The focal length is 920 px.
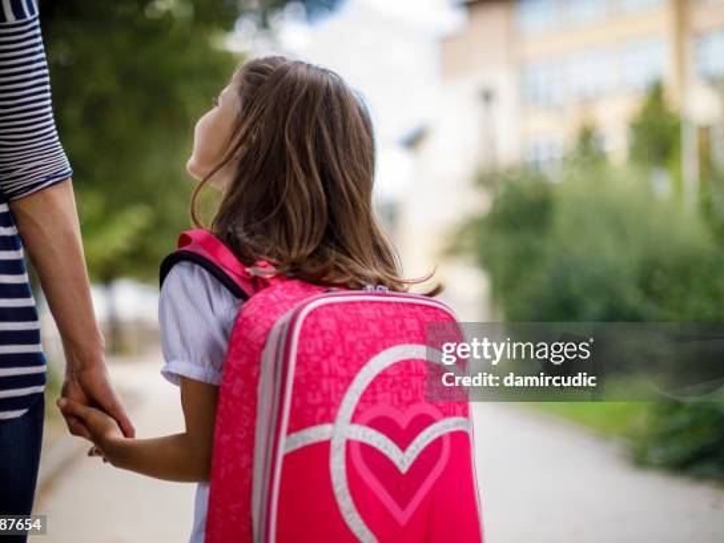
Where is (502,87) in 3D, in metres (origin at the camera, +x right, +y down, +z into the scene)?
(7.11, -9.33, 46.79)

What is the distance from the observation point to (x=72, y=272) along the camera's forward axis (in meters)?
1.72

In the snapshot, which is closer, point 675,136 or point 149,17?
point 149,17

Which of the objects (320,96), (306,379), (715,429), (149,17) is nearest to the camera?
(306,379)

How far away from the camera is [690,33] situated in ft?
133

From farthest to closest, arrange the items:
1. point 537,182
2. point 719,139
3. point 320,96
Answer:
point 719,139, point 537,182, point 320,96

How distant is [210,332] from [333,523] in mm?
400

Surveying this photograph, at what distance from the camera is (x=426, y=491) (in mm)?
1678

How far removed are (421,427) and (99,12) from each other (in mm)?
8180

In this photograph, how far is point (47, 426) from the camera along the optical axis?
40.2ft

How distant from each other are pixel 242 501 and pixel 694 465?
23.9ft

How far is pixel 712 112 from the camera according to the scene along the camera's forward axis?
39.3 metres

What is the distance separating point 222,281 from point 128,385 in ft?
62.9

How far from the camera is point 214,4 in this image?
30.4ft

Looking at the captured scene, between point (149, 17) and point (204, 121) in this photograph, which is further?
point (149, 17)

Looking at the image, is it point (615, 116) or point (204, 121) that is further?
point (615, 116)

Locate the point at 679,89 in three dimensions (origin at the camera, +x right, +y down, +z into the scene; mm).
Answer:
(13990, -8008, 40831)

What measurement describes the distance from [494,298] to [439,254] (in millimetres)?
2551

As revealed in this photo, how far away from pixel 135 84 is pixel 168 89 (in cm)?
40

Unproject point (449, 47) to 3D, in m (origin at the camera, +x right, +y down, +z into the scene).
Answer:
(4.70, -12.09, 49.80)

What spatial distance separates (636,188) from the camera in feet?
56.0

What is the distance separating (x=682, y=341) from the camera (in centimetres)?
793

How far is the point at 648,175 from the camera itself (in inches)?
701
